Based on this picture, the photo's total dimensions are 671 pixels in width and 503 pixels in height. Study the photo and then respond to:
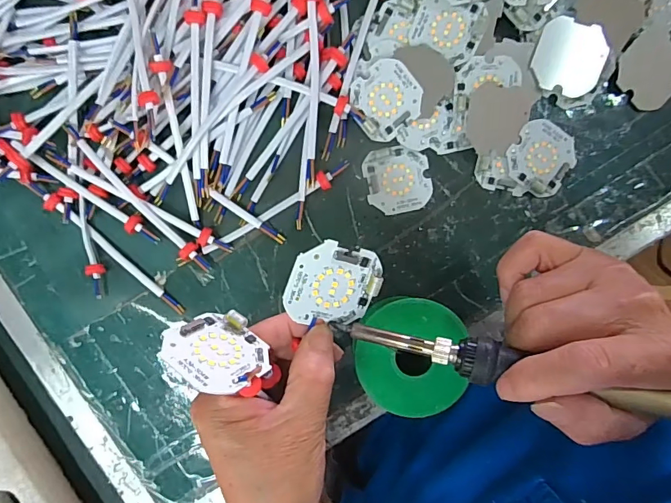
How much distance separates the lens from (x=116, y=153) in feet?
1.076

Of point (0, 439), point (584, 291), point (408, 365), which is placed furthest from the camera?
point (0, 439)

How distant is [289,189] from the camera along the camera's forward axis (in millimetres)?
330

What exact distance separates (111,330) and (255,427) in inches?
6.89

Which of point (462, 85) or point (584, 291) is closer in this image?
point (584, 291)

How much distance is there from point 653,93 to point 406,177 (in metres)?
0.182

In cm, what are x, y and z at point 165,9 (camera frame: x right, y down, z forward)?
(-11.4, -16.0, 31.3)

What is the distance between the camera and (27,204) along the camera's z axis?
0.329 meters

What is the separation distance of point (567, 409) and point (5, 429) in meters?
0.357

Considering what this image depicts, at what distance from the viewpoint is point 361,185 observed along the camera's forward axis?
0.331m

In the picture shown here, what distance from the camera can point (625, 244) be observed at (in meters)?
0.327

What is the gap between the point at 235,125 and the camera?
12.54 inches

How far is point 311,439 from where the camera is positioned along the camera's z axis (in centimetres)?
20.9

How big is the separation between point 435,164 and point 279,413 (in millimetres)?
210

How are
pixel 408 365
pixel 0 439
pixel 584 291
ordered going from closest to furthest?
pixel 584 291 < pixel 408 365 < pixel 0 439

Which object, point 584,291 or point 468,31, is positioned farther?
point 468,31

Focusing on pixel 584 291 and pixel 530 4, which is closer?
pixel 584 291

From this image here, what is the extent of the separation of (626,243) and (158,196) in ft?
1.108

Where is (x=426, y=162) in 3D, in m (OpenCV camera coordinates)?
(0.065, -0.063, 0.331)

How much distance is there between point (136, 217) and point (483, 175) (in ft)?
0.824

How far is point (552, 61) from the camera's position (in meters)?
0.323

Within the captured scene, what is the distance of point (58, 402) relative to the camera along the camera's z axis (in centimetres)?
32.5

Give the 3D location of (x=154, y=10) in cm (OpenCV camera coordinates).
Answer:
(-12.0, -15.9, 31.2)
